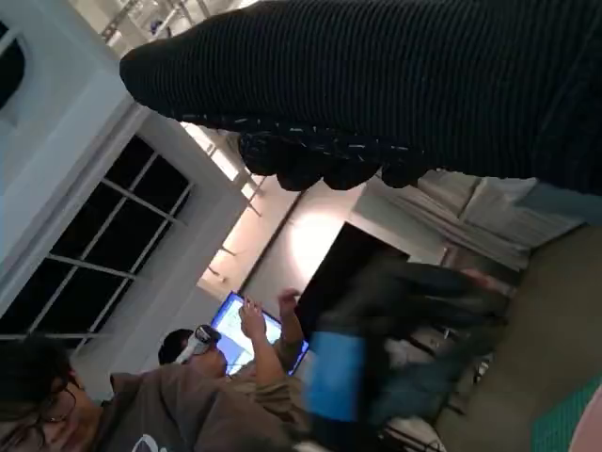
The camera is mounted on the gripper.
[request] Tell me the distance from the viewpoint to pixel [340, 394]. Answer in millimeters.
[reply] 164
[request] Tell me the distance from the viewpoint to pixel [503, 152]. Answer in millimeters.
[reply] 61
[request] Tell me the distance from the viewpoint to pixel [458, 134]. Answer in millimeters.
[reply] 62
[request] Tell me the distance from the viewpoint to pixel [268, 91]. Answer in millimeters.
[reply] 70
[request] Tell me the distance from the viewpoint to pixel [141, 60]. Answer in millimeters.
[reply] 81
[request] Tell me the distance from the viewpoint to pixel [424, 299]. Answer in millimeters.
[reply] 191
